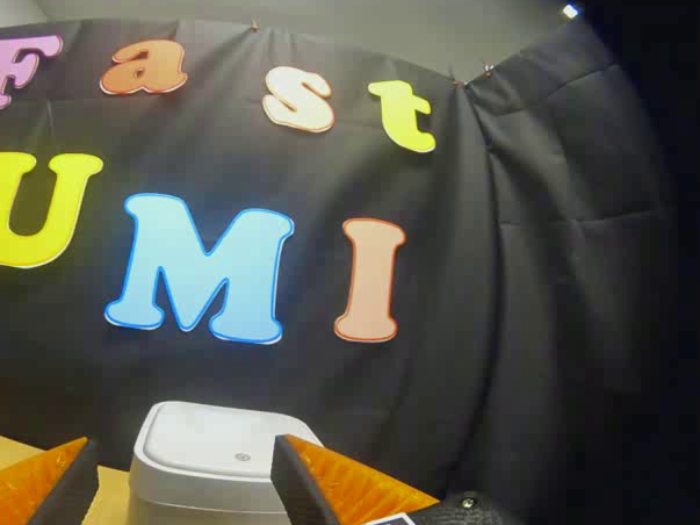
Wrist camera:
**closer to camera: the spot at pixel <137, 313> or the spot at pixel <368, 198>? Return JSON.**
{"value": "spot at pixel <137, 313>"}

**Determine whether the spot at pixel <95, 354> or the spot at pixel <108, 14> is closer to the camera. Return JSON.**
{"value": "spot at pixel <95, 354>"}

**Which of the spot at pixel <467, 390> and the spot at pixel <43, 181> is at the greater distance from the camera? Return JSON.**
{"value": "spot at pixel <467, 390>"}

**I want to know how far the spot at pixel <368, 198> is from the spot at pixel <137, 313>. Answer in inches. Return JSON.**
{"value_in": 23.1}

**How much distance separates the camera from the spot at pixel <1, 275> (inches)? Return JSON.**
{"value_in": 19.1}

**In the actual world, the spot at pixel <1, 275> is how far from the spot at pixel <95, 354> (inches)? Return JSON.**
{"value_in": 11.0}

